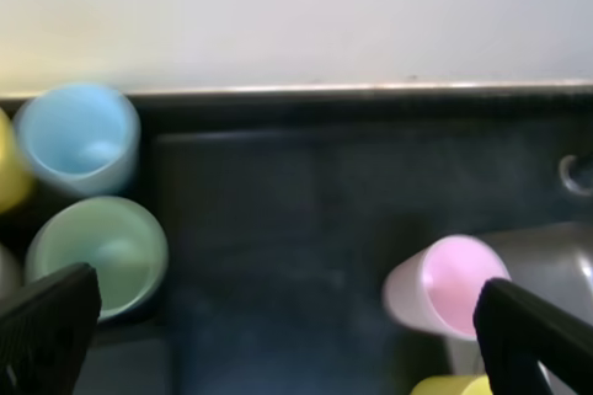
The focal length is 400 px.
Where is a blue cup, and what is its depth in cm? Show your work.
Location: (76, 124)
Edges: (78, 84), (78, 195)
Span in pixels = 195 − 84 = 111 px
Physical span ≈ 7.9 cm
Distance = focal length × physical span ÷ span in pixels = 400 × 7.9 ÷ 111 = 28.5 cm
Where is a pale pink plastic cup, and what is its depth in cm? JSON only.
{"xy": [436, 282], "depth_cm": 32.8}
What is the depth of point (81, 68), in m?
0.276
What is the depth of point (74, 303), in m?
0.095
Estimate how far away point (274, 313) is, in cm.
34.1
